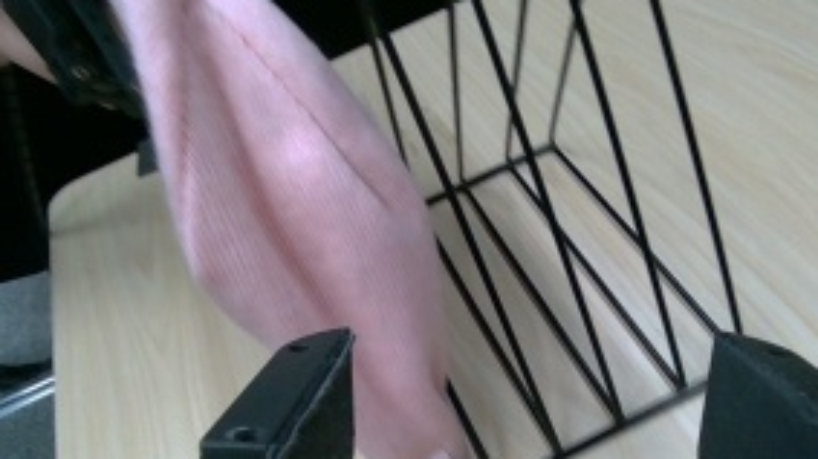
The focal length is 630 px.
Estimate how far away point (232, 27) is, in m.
0.17
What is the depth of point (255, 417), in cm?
7.5
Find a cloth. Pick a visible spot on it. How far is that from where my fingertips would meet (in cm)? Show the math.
Where the fingertips would meet: at (516, 362), depth ≈ 11.2 cm
Cloth: at (276, 197), depth ≈ 17.7 cm
Forward = object depth - fingertip depth = 17.7 - 11.2 = 6.5 cm
Right of the fingertips ≈ -6.3 cm
Down from the fingertips ≈ -4.3 cm
Distance = sqrt(forward^2 + right^2 + down^2) = sqrt(6.5^2 + (-6.3)^2 + (-4.3)^2) = 10.0 cm
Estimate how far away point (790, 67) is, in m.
0.39
